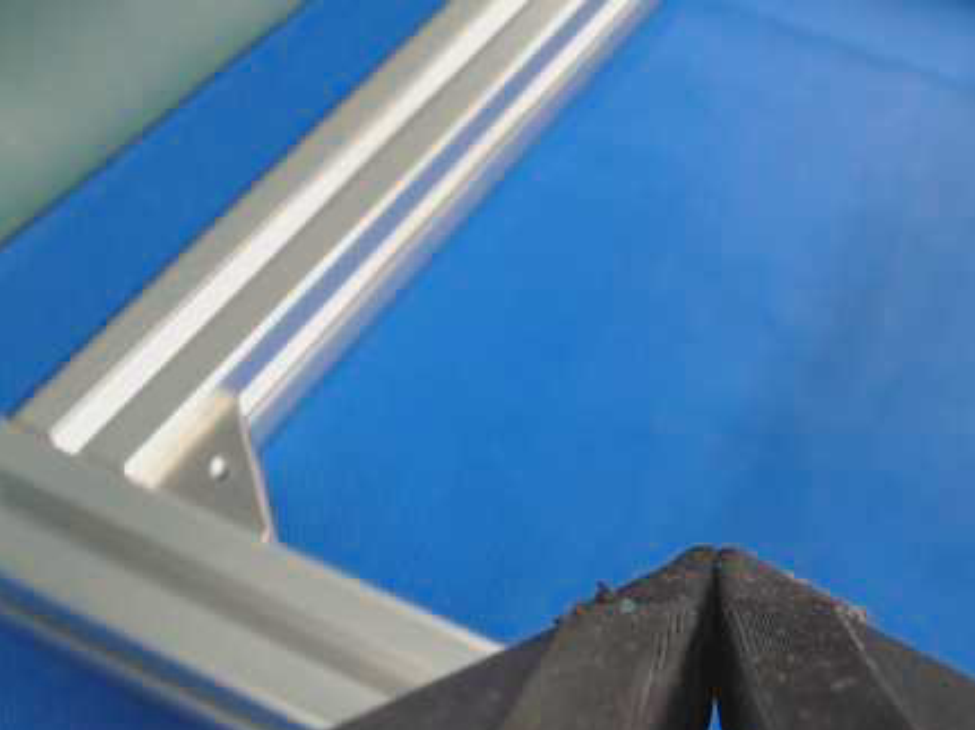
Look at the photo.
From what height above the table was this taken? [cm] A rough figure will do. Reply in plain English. It's 26 cm up.
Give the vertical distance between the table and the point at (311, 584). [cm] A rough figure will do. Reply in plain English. Its height is 3 cm.
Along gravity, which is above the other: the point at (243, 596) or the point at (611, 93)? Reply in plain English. The point at (243, 596) is higher.
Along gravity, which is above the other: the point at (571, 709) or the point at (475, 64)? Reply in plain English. It's the point at (571, 709).
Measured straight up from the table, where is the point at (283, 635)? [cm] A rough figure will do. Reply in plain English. It's 3 cm up.
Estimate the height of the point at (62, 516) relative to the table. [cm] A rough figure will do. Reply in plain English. It's 3 cm up.
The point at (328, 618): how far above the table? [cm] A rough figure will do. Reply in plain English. Its height is 3 cm.
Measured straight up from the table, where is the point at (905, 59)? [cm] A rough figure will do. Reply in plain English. It's 0 cm up.
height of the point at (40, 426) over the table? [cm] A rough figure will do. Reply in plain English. It's 2 cm up.
